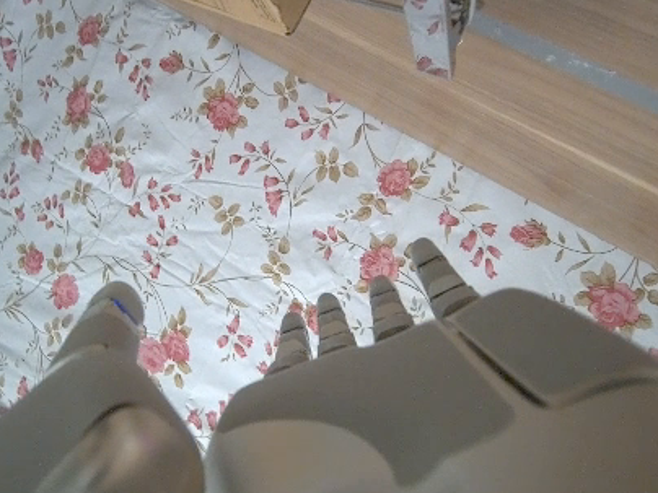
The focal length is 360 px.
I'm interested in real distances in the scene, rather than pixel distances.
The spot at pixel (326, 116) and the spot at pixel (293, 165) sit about 8.1 cm from each other.
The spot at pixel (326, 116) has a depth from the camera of 54.8 cm.
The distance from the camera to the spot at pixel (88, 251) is 60.2 cm.
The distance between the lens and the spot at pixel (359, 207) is 53.6 cm.
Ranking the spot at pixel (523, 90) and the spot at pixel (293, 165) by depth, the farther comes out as the spot at pixel (293, 165).
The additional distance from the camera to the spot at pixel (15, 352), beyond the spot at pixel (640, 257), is 12.9 cm.
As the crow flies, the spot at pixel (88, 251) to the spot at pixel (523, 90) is 66.0 cm.
